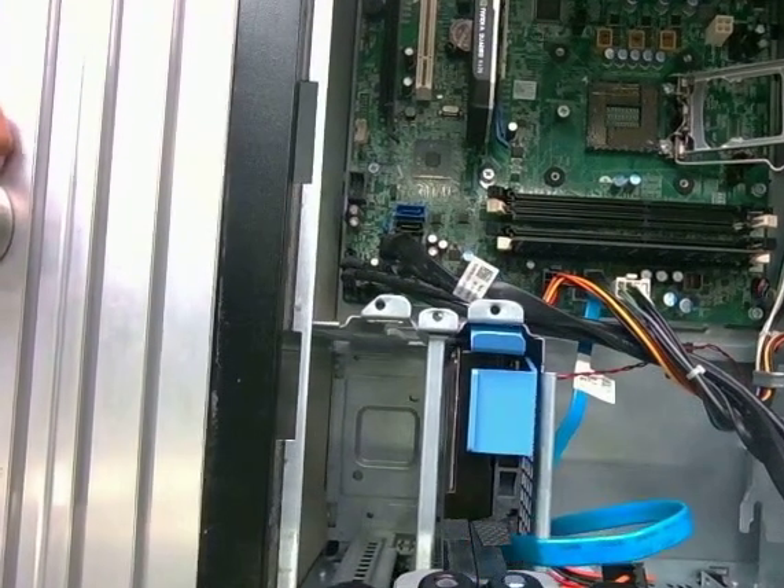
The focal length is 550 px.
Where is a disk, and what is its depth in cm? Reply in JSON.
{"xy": [497, 405], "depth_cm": 17.0}
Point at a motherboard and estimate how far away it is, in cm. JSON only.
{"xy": [575, 138], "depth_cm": 31.6}
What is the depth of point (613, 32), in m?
0.318
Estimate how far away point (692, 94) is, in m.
0.310
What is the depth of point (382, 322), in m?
0.180
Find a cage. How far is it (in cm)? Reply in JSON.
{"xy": [364, 426], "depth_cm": 32.4}
